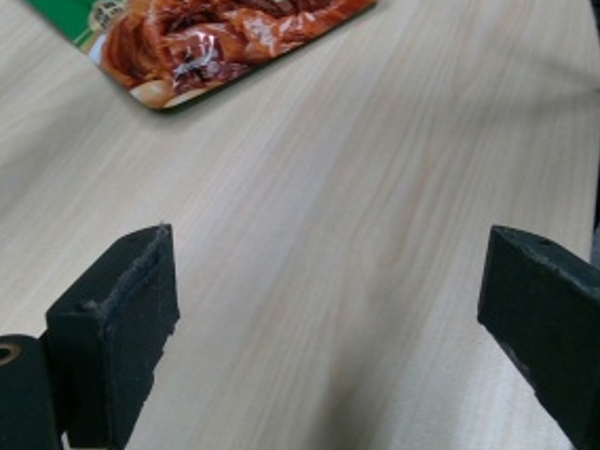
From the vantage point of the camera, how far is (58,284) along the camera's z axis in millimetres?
168

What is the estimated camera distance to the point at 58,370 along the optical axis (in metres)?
0.066

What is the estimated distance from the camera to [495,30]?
0.255m

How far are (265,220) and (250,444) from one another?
82mm

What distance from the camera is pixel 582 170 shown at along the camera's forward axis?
0.648 feet

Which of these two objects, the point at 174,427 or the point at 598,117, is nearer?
the point at 174,427

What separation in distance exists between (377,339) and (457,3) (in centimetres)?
21.5

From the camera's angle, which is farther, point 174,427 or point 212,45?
point 212,45

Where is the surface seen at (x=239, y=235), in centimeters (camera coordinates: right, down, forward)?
(-2.4, 0.4, 18.0)

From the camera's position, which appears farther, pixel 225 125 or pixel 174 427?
pixel 225 125

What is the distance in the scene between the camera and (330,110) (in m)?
0.219

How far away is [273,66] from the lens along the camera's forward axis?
0.783ft

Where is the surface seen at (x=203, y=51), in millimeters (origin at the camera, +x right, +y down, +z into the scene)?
(-49, -88, 233)

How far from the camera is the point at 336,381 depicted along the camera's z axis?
147 mm

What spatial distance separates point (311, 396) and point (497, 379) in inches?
2.36

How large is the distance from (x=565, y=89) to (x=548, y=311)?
0.188 m

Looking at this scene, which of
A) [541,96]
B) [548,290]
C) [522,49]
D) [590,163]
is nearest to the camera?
[548,290]

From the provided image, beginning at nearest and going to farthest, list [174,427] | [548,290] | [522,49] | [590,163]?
[548,290] < [174,427] < [590,163] < [522,49]

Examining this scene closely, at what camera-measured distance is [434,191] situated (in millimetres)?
192

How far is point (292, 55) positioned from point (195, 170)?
0.295 feet

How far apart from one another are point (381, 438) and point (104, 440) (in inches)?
3.68

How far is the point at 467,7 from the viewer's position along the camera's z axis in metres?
0.269

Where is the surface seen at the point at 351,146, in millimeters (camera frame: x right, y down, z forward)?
(23, -35, 206)
